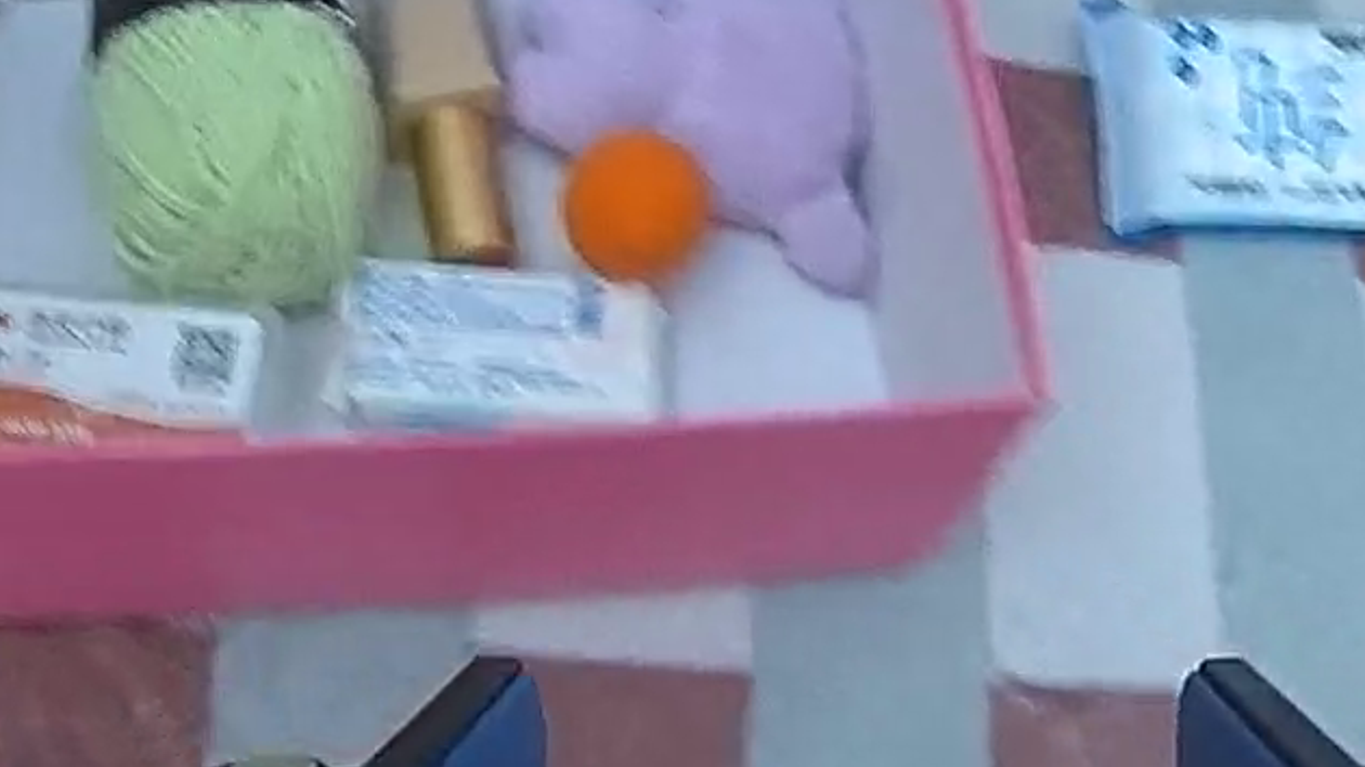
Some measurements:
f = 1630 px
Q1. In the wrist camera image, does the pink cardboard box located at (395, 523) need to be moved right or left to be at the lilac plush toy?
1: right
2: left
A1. 1

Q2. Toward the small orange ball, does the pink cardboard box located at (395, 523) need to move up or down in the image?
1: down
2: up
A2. 2

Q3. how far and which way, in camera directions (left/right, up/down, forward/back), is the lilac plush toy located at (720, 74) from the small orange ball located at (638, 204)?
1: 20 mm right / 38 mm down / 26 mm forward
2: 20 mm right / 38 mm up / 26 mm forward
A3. 2

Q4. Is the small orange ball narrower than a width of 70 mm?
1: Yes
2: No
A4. 1

